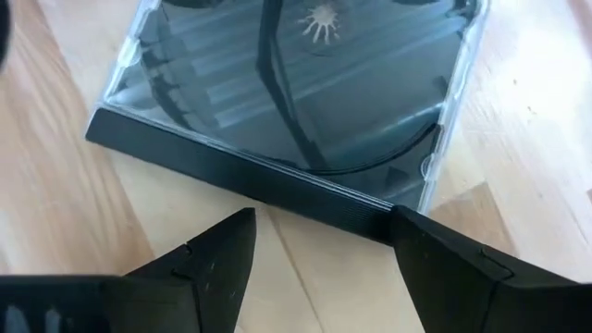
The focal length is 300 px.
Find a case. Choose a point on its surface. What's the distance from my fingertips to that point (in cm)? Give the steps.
Where the fingertips would meet: pixel (326, 222), depth ≈ 11.0 cm
Case: pixel (284, 97), depth ≈ 11.4 cm
Forward = object depth − fingertip depth = 11.4 − 11.0 = 0.4 cm
Right of the fingertips ≈ -1.5 cm
Down from the fingertips ≈ -4.7 cm
Total distance = √(forward² + right² + down²) = √(0.4² + (-1.5)² + (-4.7)²) = 4.9 cm
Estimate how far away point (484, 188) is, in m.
0.125
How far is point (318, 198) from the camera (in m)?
0.111
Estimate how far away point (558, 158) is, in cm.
13.0
